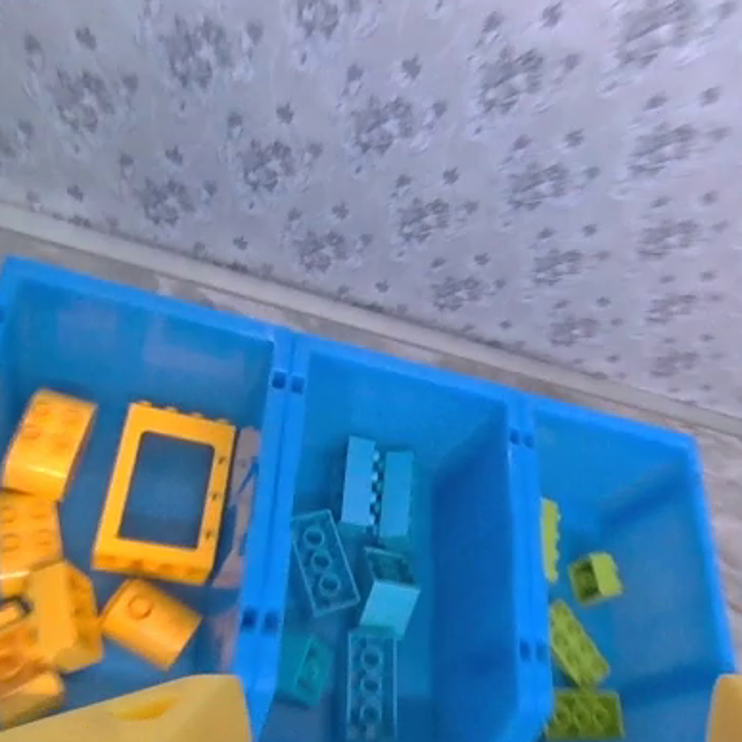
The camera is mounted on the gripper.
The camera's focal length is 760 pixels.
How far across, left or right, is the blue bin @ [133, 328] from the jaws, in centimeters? 19.1 cm to the left, roughly.
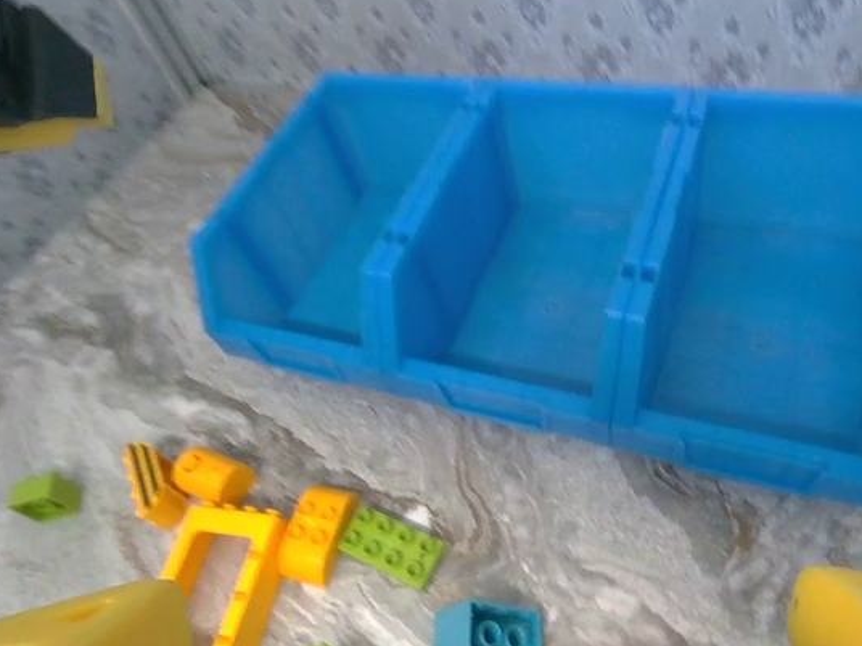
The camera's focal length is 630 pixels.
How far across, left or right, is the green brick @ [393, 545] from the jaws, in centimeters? 5.5 cm to the left, roughly.
